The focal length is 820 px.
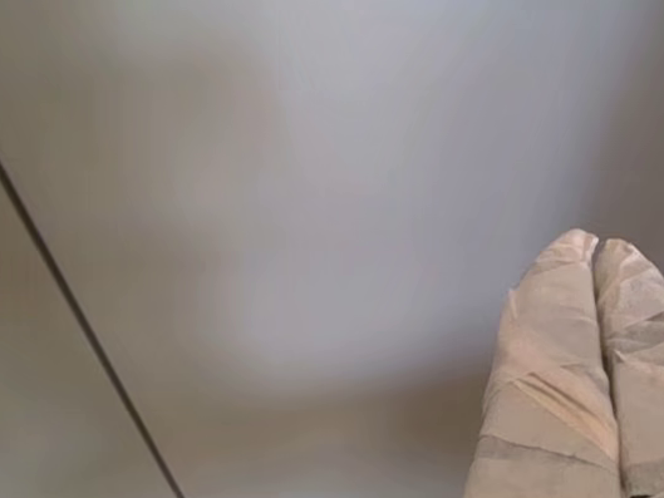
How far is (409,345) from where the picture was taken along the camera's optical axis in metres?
0.524

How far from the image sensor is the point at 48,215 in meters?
0.427

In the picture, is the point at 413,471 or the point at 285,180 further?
the point at 413,471

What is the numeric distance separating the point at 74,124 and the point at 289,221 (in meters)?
0.109

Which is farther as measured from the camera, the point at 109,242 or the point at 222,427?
the point at 222,427

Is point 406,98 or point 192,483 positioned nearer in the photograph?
point 406,98

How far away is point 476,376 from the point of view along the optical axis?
557mm

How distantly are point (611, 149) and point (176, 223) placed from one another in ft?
0.772

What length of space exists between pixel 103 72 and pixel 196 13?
0.048 metres

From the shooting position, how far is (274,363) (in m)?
0.515

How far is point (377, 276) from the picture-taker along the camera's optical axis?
0.484 metres

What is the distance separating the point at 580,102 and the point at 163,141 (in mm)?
207

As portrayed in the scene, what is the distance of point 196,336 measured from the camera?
49.1 cm

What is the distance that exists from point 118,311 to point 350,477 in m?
0.224

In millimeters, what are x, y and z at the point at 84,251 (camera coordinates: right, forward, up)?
(-118, 444, -3)

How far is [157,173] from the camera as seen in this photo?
421mm

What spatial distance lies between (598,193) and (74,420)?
33.3 centimetres

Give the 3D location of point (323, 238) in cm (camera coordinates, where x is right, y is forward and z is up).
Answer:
(-0.3, 46.0, 0.5)

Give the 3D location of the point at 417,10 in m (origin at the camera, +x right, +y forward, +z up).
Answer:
(0.040, 0.385, 0.108)

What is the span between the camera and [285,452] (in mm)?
570

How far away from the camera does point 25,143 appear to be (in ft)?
1.320
